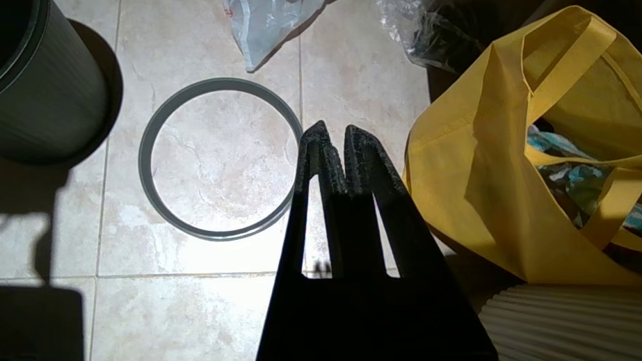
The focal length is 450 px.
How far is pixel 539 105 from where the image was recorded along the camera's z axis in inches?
19.29

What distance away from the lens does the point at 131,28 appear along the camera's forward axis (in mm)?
724

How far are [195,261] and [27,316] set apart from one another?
0.244m

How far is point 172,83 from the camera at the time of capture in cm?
71.3

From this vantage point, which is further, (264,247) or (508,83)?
(264,247)

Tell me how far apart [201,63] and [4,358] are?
1.600 ft

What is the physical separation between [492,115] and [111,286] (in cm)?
56.2

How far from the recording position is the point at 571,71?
0.453 m

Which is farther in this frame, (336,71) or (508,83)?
(336,71)

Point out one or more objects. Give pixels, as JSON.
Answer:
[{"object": "big yellow fabric bag", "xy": [556, 156]}]

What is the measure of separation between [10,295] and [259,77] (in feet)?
1.596

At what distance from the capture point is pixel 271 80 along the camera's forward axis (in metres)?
0.727

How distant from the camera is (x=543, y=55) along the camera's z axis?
1.501 ft

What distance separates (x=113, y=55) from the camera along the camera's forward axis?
713 mm

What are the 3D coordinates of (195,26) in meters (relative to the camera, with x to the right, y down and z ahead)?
(-0.211, -0.259, 0.735)

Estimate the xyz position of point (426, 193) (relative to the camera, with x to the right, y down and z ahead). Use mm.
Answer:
(156, 19, 674)

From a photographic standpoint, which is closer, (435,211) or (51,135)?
(51,135)

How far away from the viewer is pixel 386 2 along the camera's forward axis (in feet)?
2.524
